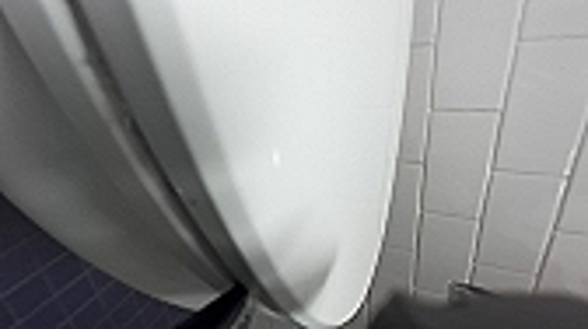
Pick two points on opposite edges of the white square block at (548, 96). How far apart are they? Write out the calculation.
Real span ≈ 13.8 cm
Edge pixels: (535, 169), (558, 42)
Span in the image = sqrt((558 - 535)^2 + (169 - 42)^2) = 129 px
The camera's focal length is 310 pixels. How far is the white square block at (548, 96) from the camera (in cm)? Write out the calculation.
Depth = focal length * real span / span in the image = 310 * 13.8 / 129 = 33.2 cm
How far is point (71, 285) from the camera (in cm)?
50.1
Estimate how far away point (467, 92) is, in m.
0.362
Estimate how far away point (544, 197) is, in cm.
37.5
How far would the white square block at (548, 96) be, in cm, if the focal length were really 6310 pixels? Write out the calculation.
Depth = focal length * real span / span in the image = 6310 * 13.8 / 129 = 675.0 cm
